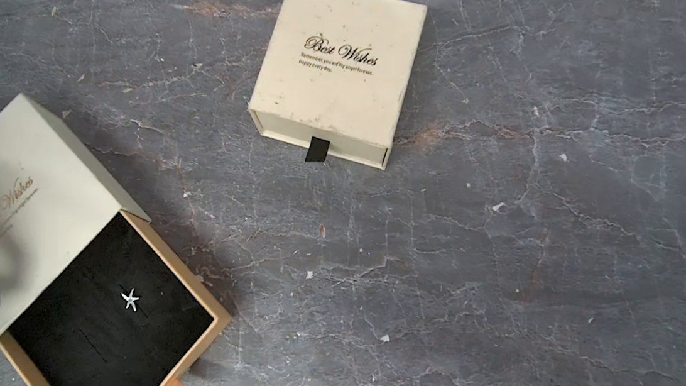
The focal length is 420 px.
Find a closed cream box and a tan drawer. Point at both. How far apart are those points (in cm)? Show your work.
Closed cream box: at (337, 70), depth ≈ 23.5 cm
Tan drawer: at (215, 321), depth ≈ 23.3 cm
Offset across the image ≈ 14.6 cm
Depth offset = 23.5 − 23.3 = 0.2 cm
Straight-line distance = √(offset across the image² + depth offset²) = √(14.6² + 0.2²) = 14.6 cm
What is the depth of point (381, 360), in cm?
23.7
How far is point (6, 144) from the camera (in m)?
0.245
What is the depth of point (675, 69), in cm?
25.8
